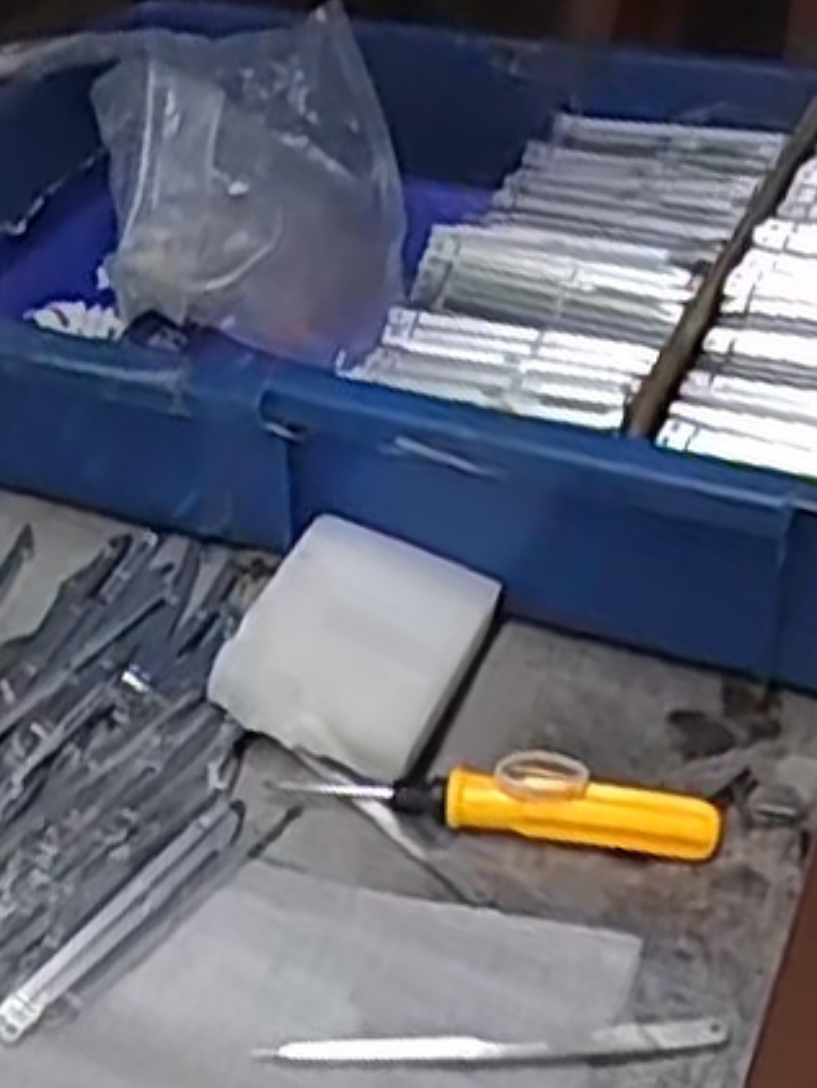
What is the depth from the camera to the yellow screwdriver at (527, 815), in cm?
45.1
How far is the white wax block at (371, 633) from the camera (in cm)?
49.1
